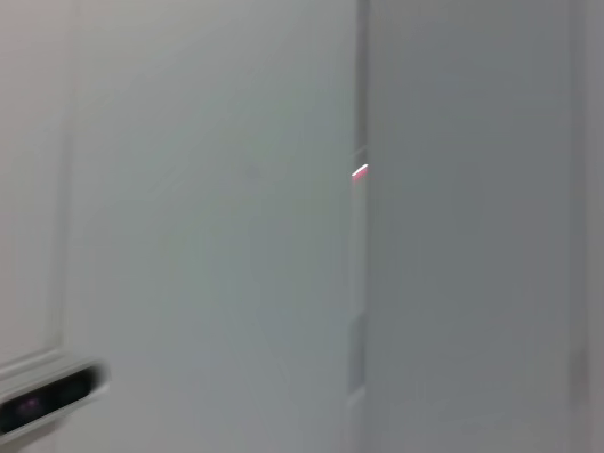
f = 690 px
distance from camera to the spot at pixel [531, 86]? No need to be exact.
0.70 metres
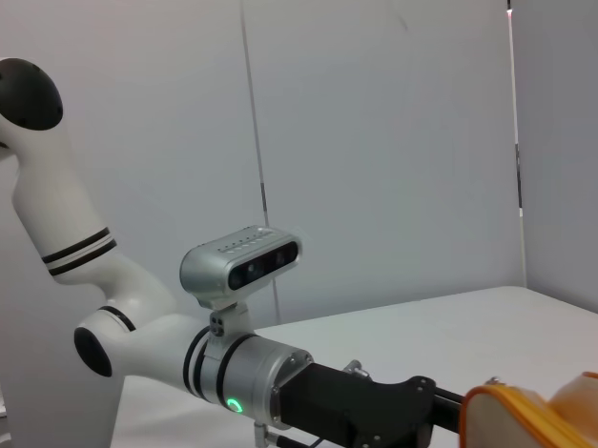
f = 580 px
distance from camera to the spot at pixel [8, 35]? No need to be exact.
0.81 metres
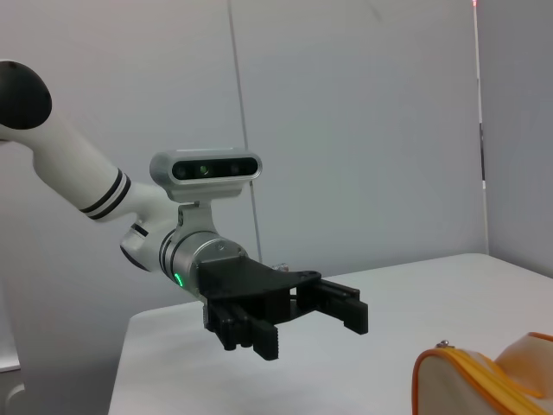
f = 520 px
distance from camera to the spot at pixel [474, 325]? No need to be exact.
0.70 metres
